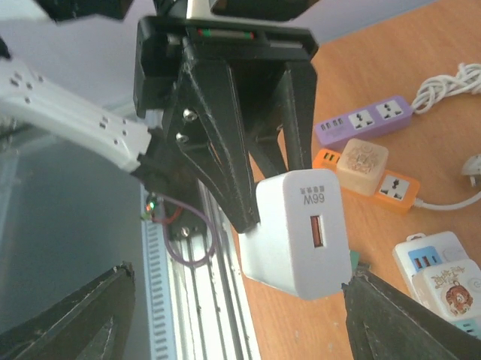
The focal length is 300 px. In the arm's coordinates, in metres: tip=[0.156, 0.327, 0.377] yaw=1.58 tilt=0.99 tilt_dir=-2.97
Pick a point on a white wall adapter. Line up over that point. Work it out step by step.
White wall adapter: at (294, 251)
Spot straight below the gripper: (302, 330)
Gap right in the picture ≈ 0.017 m, after correcting for the viewing angle (in raw pixels, the point is left of the landing spot)
Gap up in the picture ≈ 0.014 m
Picture right, in the arm's axes = (cos(yaw), sin(yaw)) = (cos(1.58), sin(1.58)) = (-0.009, 1.000)
Picture up, in the arm's axes = (-sin(yaw), cos(yaw)) = (-1.000, -0.009)
Move = gap right × picture right + gap up × picture up = 0.017 × (-0.009, 1.000) + 0.014 × (-1.000, -0.009) = (-0.014, 0.017) m
Target = tip + move = (0.156, 0.327) + (-0.014, 0.017) = (0.142, 0.344) m
Distance to move = √((-0.014)² + 0.017²) = 0.022 m
Lined up already (within 0.02 m)? 0.022 ≥ 0.02, so no
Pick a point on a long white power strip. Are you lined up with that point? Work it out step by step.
Long white power strip: at (441, 277)
Spot straight below the gripper: (302, 330)
Gap right in the picture ≈ 0.158 m
Gap up in the picture ≈ 0.048 m
Picture right, in the arm's axes = (cos(yaw), sin(yaw)) = (cos(1.58), sin(1.58)) = (-0.009, 1.000)
Picture up, in the arm's axes = (-sin(yaw), cos(yaw)) = (-1.000, -0.009)
Move = gap right × picture right + gap up × picture up = 0.158 × (-0.009, 1.000) + 0.048 × (-1.000, -0.009) = (-0.049, 0.158) m
Target = tip + move = (0.156, 0.327) + (-0.049, 0.158) = (0.107, 0.485) m
Distance to move = √((-0.049)² + 0.158²) = 0.165 m
Lined up (within 0.02 m)? 0.165 ≥ 0.02, so no
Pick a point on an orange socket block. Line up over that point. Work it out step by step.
Orange socket block: at (326, 159)
Spot straight below the gripper: (302, 330)
Gap right in the picture ≈ 0.065 m
Gap up in the picture ≈ 0.251 m
Picture right, in the arm's axes = (cos(yaw), sin(yaw)) = (cos(1.58), sin(1.58)) = (-0.009, 1.000)
Picture up, in the arm's axes = (-sin(yaw), cos(yaw)) = (-1.000, -0.009)
Move = gap right × picture right + gap up × picture up = 0.065 × (-0.009, 1.000) + 0.251 × (-1.000, -0.009) = (-0.252, 0.063) m
Target = tip + move = (0.156, 0.327) + (-0.252, 0.063) = (-0.096, 0.390) m
Distance to move = √((-0.252)² + 0.063²) = 0.260 m
Lined up already (within 0.02 m)? 0.260 ≥ 0.02, so no
